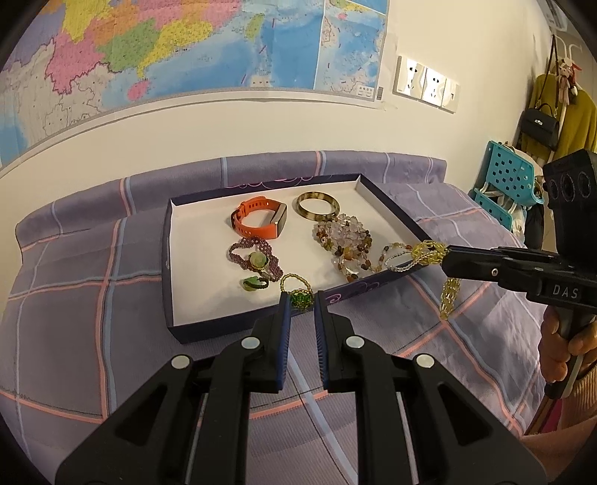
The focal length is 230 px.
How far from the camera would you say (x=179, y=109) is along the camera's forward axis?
0.857ft

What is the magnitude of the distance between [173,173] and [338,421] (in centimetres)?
36.9

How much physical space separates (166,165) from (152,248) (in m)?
0.151

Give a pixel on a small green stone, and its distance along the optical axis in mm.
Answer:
(255, 281), 207 mm

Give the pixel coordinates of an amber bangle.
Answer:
(317, 205)

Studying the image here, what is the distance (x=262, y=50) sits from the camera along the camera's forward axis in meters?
0.247

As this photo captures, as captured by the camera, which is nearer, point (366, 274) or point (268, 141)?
point (366, 274)

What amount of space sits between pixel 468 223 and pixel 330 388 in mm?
430

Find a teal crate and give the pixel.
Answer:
(504, 179)

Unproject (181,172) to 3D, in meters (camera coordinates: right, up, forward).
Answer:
(-0.182, 0.104, 0.307)

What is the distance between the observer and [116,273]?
0.196 meters

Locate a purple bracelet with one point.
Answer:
(254, 259)

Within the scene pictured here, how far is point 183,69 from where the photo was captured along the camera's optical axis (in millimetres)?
224

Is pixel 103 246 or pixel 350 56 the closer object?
pixel 103 246

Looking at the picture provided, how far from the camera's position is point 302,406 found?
0.138m

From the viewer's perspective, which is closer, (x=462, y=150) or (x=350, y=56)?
(x=350, y=56)

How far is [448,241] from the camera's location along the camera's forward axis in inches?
12.01

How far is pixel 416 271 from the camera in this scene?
0.254 m

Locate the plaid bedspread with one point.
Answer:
[93,317]

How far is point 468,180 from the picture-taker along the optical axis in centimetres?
68.7

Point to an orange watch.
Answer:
(259, 222)

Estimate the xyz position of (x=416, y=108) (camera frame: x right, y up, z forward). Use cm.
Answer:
(26.3, 29.9, 41.0)

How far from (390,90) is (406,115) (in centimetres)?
7.7
